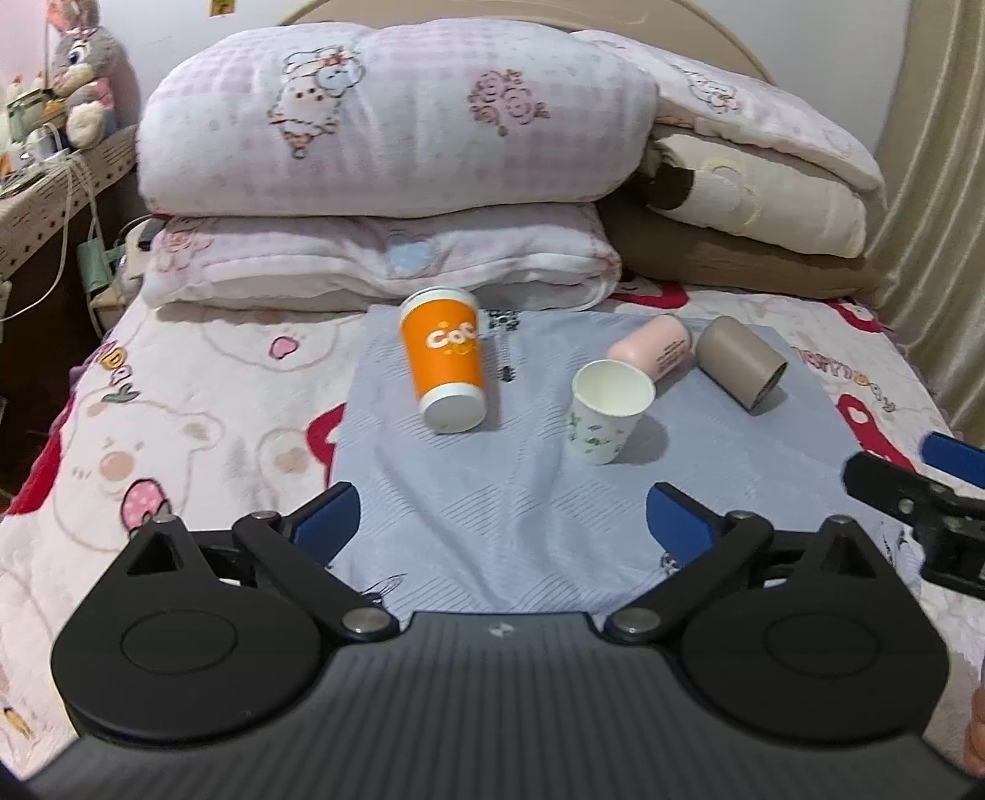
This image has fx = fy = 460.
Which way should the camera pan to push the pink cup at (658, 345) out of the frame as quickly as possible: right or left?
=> left
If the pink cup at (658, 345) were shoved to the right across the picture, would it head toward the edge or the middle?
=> the edge
